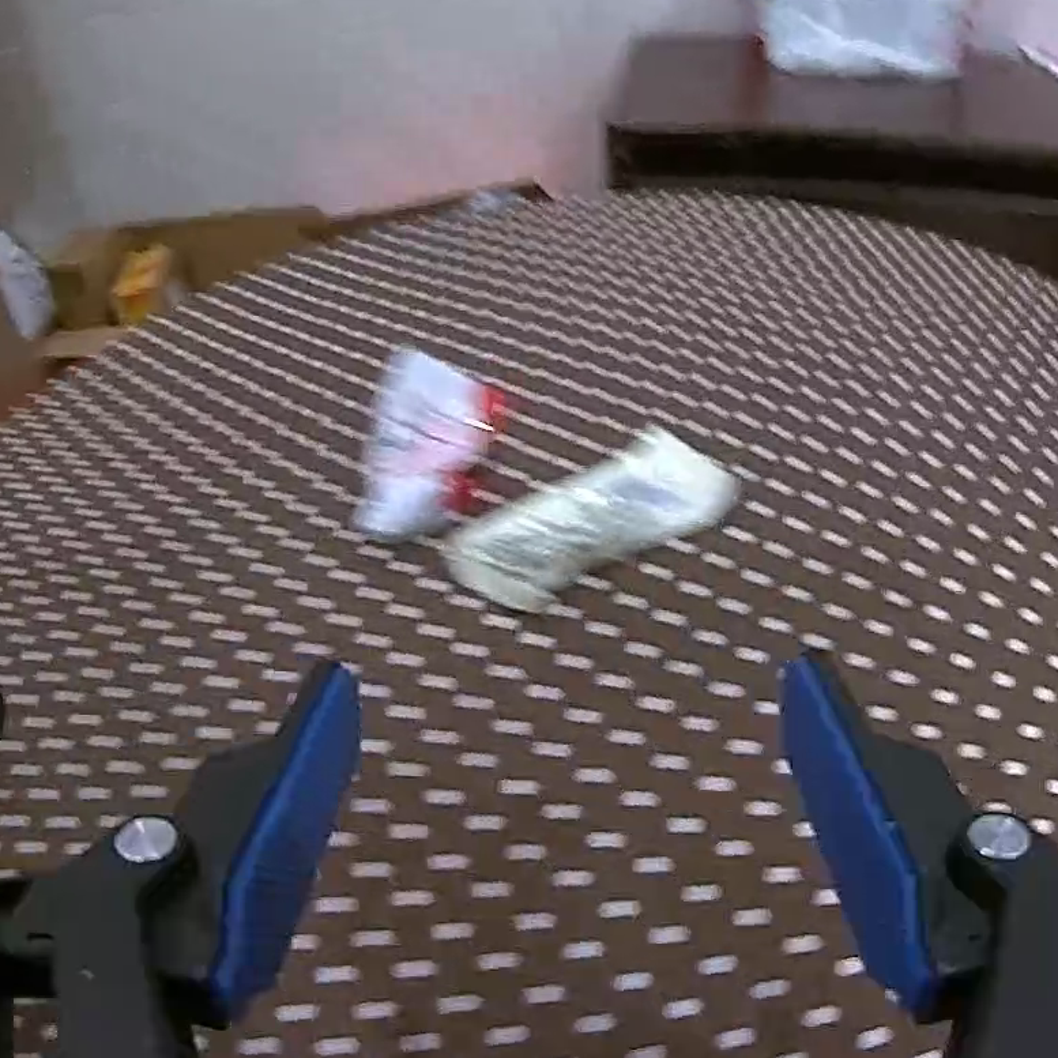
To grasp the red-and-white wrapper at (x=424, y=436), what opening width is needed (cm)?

~3.5cm

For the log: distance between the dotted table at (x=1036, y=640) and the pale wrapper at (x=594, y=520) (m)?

~0.124m

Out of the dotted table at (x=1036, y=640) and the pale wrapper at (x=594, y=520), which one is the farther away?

the pale wrapper

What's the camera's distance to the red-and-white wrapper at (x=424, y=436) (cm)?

~24.9cm

